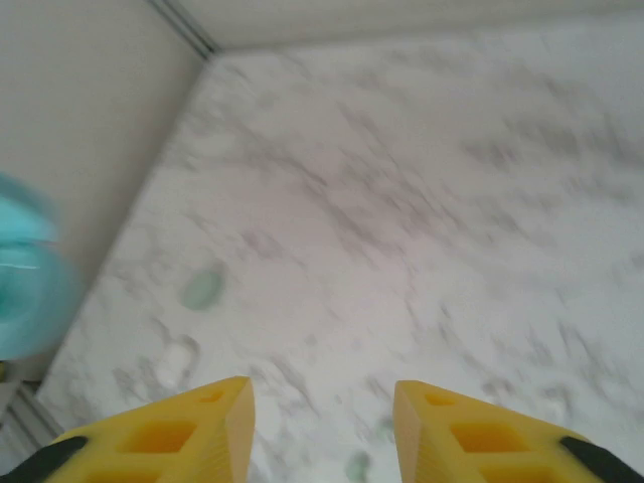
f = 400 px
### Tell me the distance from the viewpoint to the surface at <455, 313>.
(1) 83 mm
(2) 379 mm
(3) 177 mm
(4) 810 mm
(2)

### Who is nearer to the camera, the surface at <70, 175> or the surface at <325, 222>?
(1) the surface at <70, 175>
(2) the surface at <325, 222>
(2)

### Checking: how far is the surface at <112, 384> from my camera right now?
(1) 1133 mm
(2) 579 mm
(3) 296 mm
(2)

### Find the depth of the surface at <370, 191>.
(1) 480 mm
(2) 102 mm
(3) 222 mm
(1)

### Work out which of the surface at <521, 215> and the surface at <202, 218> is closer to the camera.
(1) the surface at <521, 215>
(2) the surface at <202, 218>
(1)

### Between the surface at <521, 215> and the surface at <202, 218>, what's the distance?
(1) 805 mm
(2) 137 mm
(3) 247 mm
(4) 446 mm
(4)

